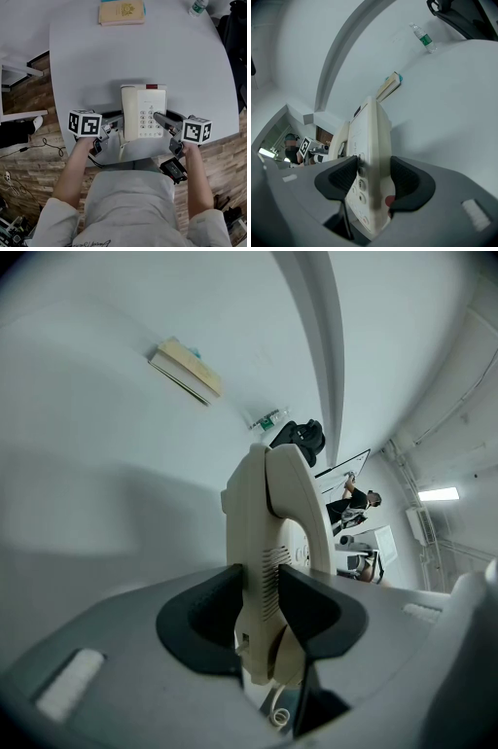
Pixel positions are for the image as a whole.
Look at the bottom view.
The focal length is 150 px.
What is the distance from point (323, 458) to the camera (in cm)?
254.0

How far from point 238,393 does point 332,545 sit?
3.432 ft

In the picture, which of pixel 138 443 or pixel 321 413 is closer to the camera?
pixel 138 443

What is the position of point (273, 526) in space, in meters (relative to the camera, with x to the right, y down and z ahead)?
(0.018, 0.020, 0.105)

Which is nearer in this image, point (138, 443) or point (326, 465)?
point (138, 443)

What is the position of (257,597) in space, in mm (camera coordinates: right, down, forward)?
(5, 71, 96)

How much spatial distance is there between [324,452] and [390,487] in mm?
2667

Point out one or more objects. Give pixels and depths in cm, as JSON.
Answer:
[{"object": "phone", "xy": [273, 513], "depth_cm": 10.7}]

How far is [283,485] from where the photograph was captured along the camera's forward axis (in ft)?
0.332

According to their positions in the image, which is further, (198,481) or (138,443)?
(198,481)

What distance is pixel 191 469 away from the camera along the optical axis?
0.841ft

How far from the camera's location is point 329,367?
78.6 centimetres

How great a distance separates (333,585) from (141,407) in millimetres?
335

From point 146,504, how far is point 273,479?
0.154 metres

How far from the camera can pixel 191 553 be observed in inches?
7.28

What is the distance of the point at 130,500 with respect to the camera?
0.472ft

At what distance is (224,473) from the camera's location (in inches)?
13.55

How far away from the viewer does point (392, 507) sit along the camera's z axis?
296.6cm
